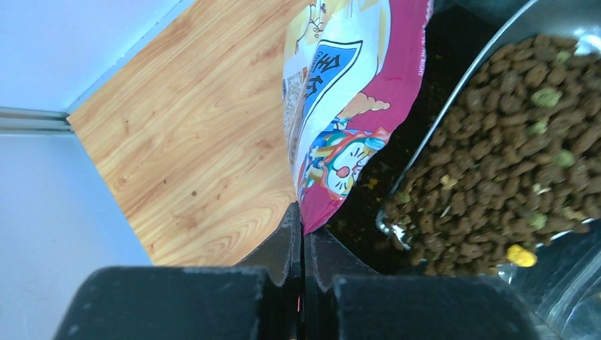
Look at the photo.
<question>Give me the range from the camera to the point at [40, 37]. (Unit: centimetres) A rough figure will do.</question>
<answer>40</answer>
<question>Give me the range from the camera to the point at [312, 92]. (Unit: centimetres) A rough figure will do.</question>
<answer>13</answer>
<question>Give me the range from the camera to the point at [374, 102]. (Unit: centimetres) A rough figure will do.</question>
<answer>12</answer>
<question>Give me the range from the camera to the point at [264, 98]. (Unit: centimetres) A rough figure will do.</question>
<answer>45</answer>
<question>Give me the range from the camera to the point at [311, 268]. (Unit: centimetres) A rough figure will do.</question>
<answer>8</answer>
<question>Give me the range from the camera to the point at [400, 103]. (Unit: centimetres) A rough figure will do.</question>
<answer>12</answer>
